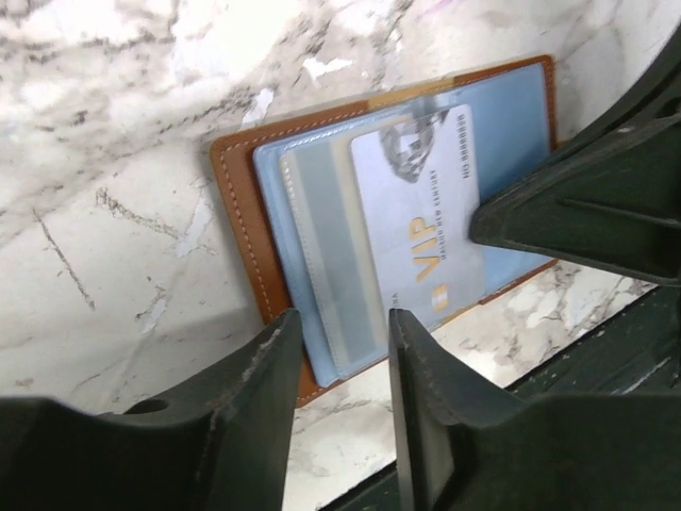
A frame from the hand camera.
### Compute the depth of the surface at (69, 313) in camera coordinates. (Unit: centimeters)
Around 13.7 centimeters.

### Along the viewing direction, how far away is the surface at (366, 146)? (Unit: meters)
It's 0.161 meters away.

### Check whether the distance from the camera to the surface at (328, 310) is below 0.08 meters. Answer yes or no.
no

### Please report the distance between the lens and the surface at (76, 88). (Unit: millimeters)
126 millimeters from the camera.

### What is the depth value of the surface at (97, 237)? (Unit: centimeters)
I'd say 13.6 centimeters.

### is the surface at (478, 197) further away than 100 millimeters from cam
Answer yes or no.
yes

